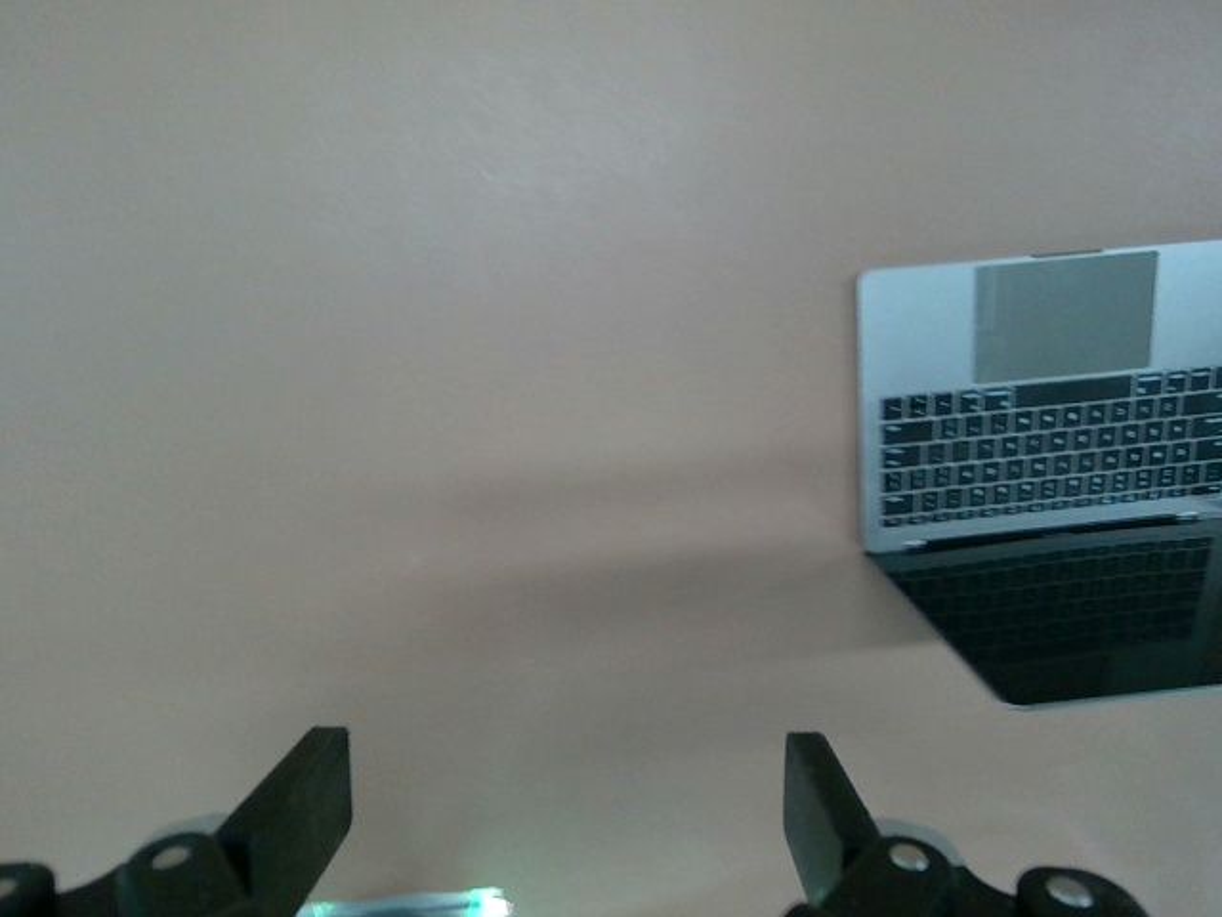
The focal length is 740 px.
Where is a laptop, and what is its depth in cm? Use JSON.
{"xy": [1041, 390], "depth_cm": 54.3}
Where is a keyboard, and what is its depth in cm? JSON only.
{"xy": [1037, 447], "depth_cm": 55.3}
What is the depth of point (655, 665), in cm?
58.0
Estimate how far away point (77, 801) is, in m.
0.580
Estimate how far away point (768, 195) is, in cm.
50.6
